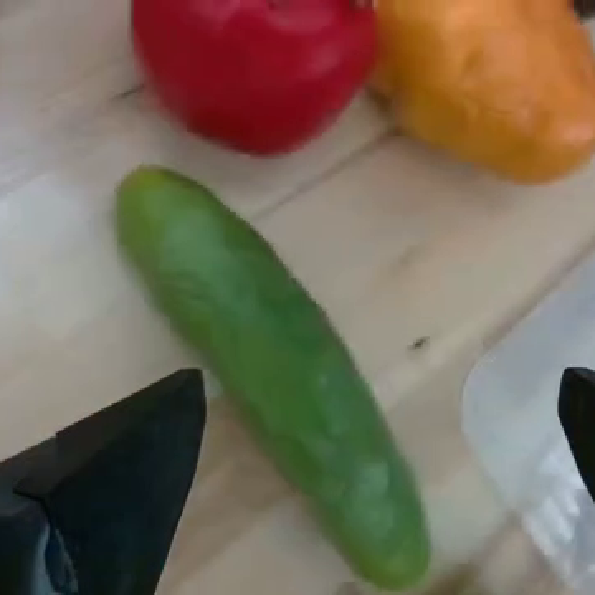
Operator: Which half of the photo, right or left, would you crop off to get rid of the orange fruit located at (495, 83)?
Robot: Right.
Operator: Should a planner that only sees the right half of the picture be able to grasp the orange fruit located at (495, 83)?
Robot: Yes.
